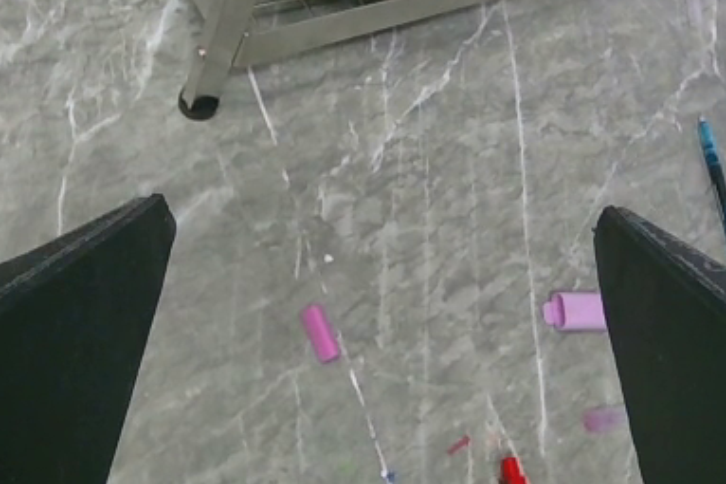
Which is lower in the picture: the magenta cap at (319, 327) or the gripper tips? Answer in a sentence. In the picture, the magenta cap at (319, 327) appears lower than the gripper tips.
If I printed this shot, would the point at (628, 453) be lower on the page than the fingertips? Yes.
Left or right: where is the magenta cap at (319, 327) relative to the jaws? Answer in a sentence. The side of the gripper that the magenta cap at (319, 327) is on is the left.
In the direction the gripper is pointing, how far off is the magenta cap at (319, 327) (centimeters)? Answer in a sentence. The magenta cap at (319, 327) lies ahead of the gripper tips, along the gripper axis, by 9.8cm.
